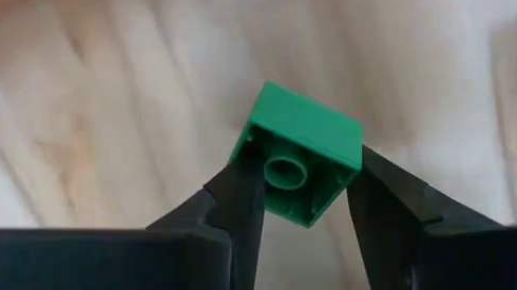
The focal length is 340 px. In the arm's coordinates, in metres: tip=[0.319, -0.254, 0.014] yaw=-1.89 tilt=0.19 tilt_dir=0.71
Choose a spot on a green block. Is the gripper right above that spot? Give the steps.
Green block: pixel (297, 167)
Spot straight below the gripper: (299, 161)
Gap right in the picture ≈ 0.000 m
Gap up in the picture ≈ 0.003 m
Picture right, in the arm's axes = (cos(yaw), sin(yaw)) = (cos(-1.89), sin(-1.89)) = (-0.314, -0.949)
Picture up, in the arm's axes = (-sin(yaw), cos(yaw)) = (0.949, -0.314)
Move = gap right × picture right + gap up × picture up = 0.000 × (-0.314, -0.949) + 0.003 × (0.949, -0.314) = (0.003, -0.001) m
Target = tip + move = (0.319, -0.254) + (0.003, -0.001) = (0.322, -0.255) m
Distance to move = √(0.003² + (-0.001)²) = 0.003 m
Lined up (within 0.02 m)? 0.003 < 0.02, so yes
